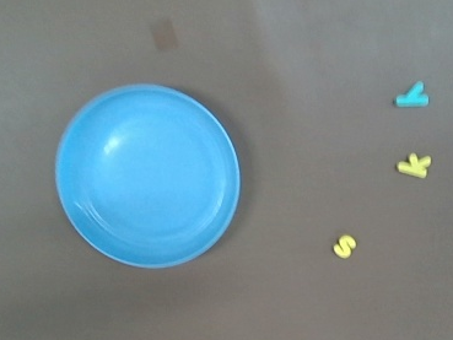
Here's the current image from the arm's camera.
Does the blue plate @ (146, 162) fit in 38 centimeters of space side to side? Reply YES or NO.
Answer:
YES
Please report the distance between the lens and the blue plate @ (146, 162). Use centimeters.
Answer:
53
